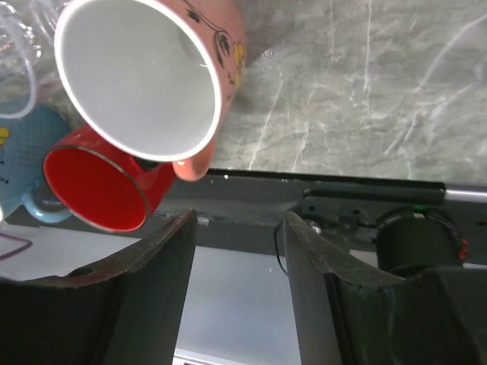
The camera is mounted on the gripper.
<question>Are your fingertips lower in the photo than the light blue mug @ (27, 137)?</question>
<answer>Yes.</answer>
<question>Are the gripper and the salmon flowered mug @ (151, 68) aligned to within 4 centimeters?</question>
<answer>No.</answer>
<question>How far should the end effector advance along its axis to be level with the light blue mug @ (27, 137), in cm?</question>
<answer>11.4</answer>
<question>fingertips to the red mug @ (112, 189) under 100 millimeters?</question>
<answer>No.</answer>
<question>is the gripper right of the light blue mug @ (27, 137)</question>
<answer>Yes.</answer>
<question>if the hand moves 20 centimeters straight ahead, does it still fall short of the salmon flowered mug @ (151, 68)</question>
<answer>No.</answer>
